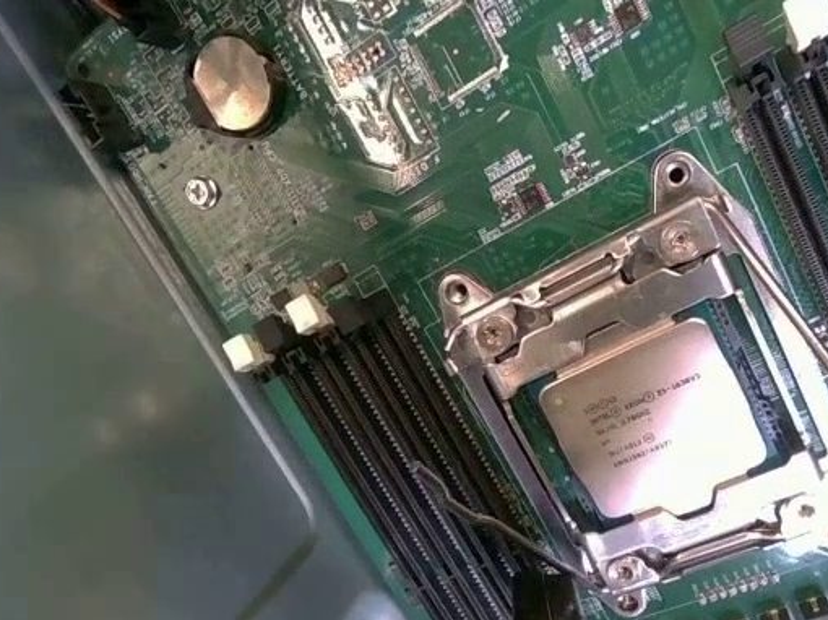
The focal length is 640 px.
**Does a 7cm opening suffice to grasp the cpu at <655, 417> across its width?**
yes

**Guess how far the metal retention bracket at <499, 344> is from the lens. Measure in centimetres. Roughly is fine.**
approximately 15cm

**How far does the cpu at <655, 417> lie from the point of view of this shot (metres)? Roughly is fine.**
approximately 0.15m

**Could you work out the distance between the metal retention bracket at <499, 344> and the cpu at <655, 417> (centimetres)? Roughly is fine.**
approximately 4cm

